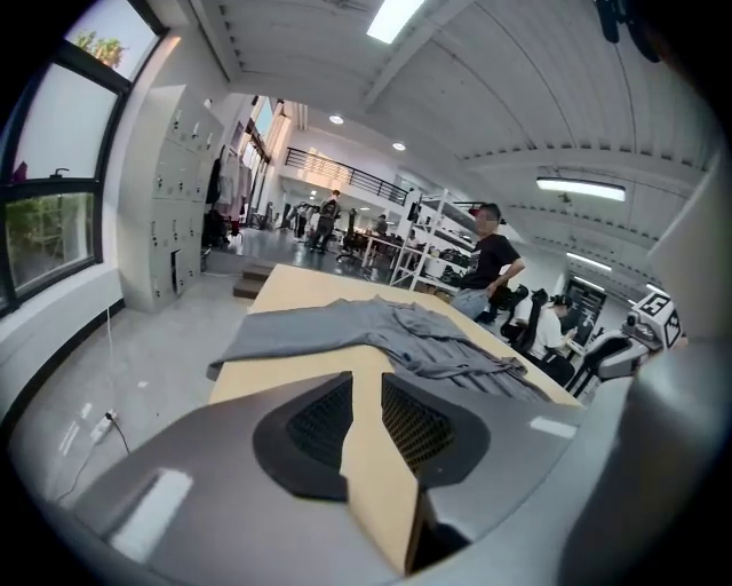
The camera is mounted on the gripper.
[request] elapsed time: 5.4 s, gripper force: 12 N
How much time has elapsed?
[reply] The elapsed time is 5.4 s.
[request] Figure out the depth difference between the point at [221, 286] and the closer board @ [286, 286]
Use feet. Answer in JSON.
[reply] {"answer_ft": 4.0}
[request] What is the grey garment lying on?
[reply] The light wooden table
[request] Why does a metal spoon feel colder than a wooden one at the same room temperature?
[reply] Metal conducts heat away from your hand faster than wood does.
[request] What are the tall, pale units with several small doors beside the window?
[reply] They are lockers.
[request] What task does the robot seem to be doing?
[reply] Handling or folding a garment
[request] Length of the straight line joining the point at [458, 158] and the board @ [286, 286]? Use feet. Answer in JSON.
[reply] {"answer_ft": 11.8}
